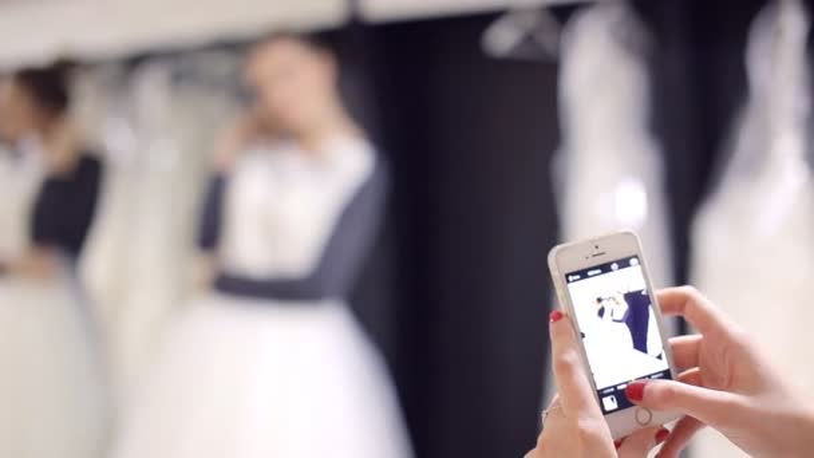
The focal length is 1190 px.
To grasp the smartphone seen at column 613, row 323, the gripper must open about five centimetres.
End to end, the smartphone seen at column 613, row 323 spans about twelve centimetres.
